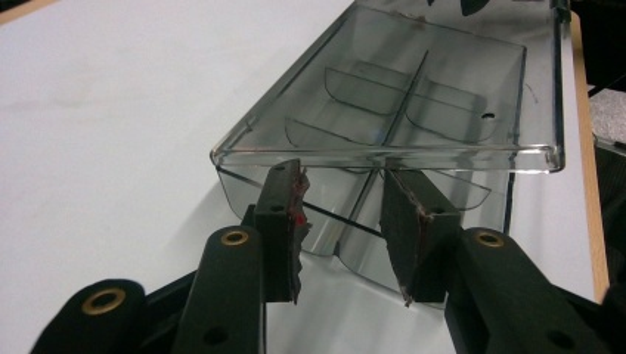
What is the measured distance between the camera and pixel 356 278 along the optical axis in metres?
0.158

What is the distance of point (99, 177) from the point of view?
0.195 meters

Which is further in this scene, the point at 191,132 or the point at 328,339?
the point at 191,132

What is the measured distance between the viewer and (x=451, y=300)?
0.246ft

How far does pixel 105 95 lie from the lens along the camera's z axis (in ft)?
0.802

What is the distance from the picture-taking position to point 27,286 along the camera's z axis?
0.503 feet

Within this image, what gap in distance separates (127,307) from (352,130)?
0.184 m

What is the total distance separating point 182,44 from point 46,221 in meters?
0.188

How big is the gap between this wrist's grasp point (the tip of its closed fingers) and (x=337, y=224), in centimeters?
2.1

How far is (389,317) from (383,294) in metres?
0.011

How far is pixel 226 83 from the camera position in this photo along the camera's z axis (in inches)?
10.03

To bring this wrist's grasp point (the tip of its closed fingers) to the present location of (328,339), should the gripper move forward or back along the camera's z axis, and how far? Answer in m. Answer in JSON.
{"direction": "forward", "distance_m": 0.027}

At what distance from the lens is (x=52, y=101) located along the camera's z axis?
240 millimetres

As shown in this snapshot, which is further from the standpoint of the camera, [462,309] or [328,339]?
[328,339]

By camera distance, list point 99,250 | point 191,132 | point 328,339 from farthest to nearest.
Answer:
1. point 191,132
2. point 99,250
3. point 328,339

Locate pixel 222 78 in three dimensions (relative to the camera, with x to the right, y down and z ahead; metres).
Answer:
(-0.074, -0.080, 0.259)

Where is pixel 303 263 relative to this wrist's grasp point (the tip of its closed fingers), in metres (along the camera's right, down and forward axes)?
(-0.015, 0.036, 0.049)

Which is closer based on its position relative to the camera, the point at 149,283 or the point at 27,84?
the point at 149,283

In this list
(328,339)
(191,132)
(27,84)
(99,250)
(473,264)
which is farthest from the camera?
(27,84)

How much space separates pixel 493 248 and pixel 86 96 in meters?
0.286

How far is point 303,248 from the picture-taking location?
164 mm

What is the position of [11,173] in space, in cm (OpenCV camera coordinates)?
(-18.6, -0.2, 19.6)

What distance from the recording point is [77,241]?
0.168 meters

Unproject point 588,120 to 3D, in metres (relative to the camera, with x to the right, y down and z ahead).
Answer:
(0.208, -0.043, 0.240)

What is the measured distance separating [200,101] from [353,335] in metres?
0.192

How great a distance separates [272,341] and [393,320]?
0.055 m

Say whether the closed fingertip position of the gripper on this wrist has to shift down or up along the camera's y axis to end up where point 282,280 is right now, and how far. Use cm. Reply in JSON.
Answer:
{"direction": "down", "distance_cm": 1.8}
